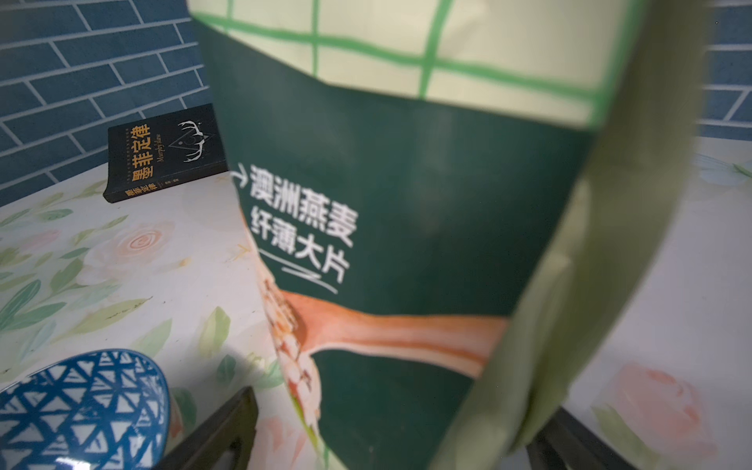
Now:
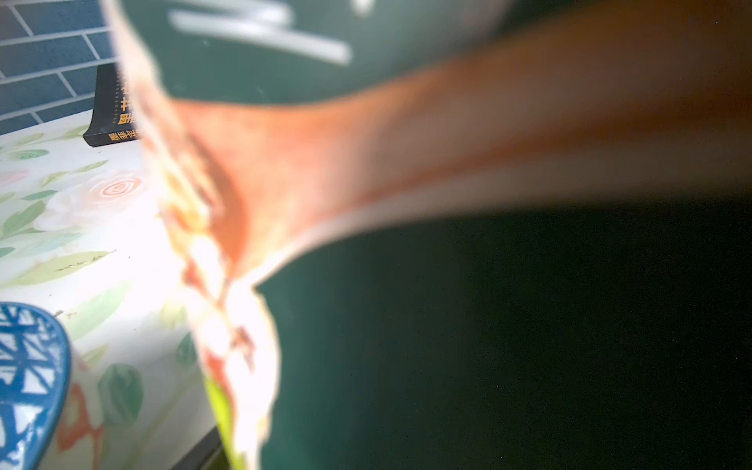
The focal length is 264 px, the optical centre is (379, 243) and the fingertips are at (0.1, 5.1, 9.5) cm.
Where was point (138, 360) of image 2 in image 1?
[188, 383]
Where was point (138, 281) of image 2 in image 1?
[175, 322]
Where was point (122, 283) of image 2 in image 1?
[162, 325]
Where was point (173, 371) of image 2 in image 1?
[216, 389]
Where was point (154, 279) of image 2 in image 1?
[188, 320]
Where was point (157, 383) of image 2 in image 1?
[205, 398]
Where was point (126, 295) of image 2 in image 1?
[168, 334]
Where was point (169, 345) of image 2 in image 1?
[209, 370]
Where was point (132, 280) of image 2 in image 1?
[171, 321]
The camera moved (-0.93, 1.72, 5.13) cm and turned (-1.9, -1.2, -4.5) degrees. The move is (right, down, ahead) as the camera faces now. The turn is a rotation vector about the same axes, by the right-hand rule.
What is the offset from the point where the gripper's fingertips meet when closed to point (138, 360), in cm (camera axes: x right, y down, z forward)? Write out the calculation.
Match in image 1: (188, 383)
Lens distortion: small
Without the rotation = (188, 383) rotated by (1.9, 1.2, 4.5) degrees = (190, 355)
Parallax in x = 190 − 138 = 52 px
Pixels from centre = 190 − 379 = -189 px
Depth = (focal length × move right − pixels from centre × move ahead) ÷ parallax = (264 × (-0.93) − (-189) × 5.13) ÷ 52 = (-245.52 − (-969.57)) ÷ 52 = 724.05 ÷ 52 = 13.9 cm
Right of the camera ≈ -12.8 cm
Down from the camera ≈ 5.8 cm
From the fingertips = (right, down, depth) − fingertips = (-12.8, 5.8, 13.9) − (0.1, 5.1, 9.5) = (-12.9, 0.7, 4.4) cm
Between the fingers? no
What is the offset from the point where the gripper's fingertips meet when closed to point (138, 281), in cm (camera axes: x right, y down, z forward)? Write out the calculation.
Match in image 1: (175, 322)
Lens distortion: small
Without the rotation = (175, 322) rotated by (1.9, 1.2, 4.5) degrees = (180, 296)
Parallax in x = 180 − 138 = 42 px
Pixels from centre = 180 − 379 = -199 px
Depth = (focal length × move right − pixels from centre × move ahead) ÷ parallax = (264 × (-0.93) − (-199) × 5.13) ÷ 42 = (-245.52 − (-1020.87)) ÷ 42 = 775.35 ÷ 42 = 18.5 cm
Right of the camera ≈ -17.0 cm
Down from the camera ≈ 2.5 cm
From the fingertips = (right, down, depth) − fingertips = (-17.0, 2.5, 18.5) − (0.1, 5.1, 9.5) = (-17.1, -2.6, 9.0) cm
Between the fingers? no
